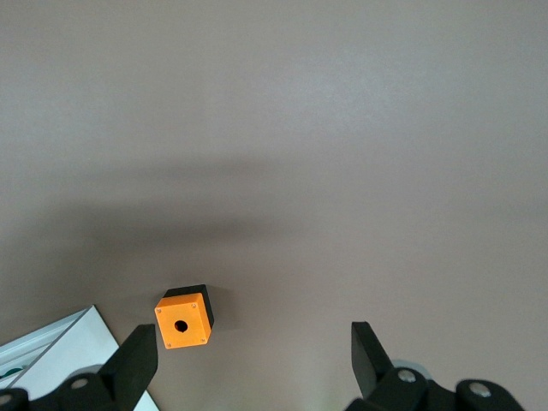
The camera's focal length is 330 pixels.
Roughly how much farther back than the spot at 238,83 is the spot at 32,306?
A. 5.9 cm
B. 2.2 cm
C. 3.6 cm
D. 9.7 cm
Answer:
D
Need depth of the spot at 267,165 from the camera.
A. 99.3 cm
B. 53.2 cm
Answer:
B
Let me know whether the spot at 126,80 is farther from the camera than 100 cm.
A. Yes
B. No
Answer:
B
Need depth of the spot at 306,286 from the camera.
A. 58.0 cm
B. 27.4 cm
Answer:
A
